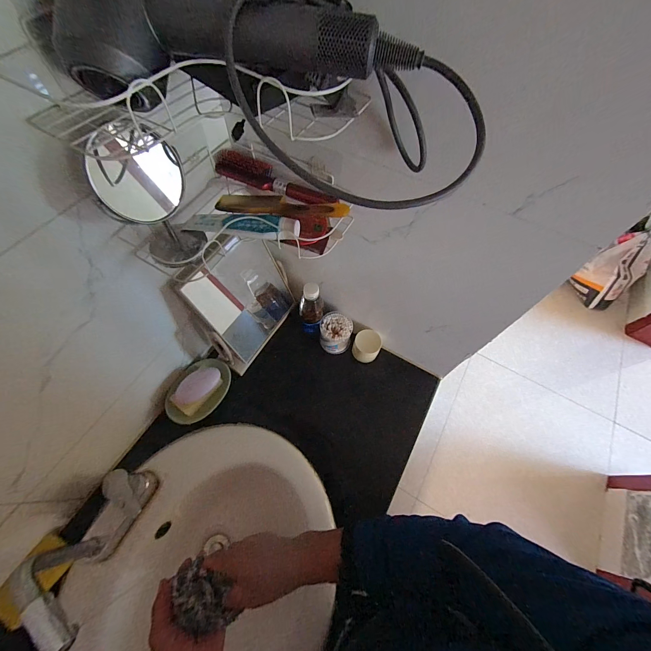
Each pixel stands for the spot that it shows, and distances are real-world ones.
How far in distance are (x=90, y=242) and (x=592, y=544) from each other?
6.126ft

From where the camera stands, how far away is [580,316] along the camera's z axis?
1718 mm

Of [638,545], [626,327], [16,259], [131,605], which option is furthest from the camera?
[626,327]

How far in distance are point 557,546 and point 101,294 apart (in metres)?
1.74

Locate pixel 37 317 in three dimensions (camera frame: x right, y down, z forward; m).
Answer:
(-0.345, -0.010, 0.355)

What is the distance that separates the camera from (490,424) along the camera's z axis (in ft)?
4.72

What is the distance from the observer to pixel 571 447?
1.40 meters

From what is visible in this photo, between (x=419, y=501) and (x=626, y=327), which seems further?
(x=626, y=327)

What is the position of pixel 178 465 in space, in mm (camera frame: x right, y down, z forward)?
(-299, 283, 601)

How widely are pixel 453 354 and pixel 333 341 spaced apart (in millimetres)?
257

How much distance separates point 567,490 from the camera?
130.7 cm

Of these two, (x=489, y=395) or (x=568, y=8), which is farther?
(x=489, y=395)

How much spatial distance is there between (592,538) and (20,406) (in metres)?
1.85

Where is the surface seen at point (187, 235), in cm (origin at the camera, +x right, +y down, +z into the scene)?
(-19.7, -12.7, 42.1)

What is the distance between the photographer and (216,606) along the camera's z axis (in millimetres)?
404

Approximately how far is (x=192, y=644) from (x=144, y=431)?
37.3 cm

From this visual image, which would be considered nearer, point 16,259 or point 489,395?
point 16,259

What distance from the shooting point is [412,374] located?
2.325 feet

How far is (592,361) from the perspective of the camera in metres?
1.61

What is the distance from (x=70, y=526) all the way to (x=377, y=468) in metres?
0.59

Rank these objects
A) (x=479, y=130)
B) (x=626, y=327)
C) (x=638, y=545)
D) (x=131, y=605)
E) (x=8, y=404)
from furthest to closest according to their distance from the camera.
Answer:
(x=626, y=327) > (x=638, y=545) > (x=131, y=605) > (x=8, y=404) > (x=479, y=130)

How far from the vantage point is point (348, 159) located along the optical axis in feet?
1.27

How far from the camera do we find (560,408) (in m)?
1.50
